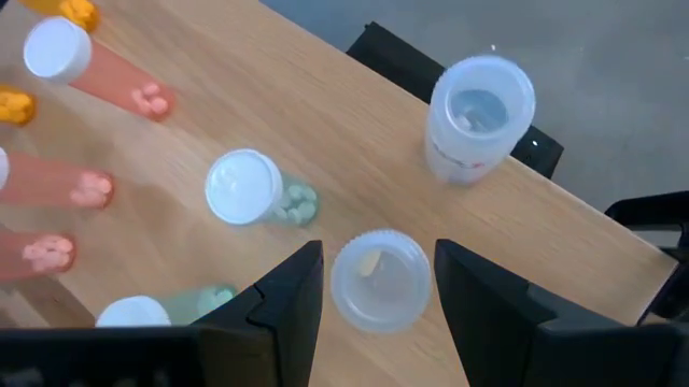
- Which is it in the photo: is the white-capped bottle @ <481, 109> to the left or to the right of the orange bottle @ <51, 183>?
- Right
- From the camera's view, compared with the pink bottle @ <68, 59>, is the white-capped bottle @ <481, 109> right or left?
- Right
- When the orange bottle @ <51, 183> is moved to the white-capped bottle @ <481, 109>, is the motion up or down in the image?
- Up
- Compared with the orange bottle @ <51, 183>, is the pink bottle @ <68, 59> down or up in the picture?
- Up
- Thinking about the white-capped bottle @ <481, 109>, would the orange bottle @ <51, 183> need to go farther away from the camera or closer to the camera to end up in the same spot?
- Closer
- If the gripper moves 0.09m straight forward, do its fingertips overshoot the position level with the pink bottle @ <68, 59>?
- Yes
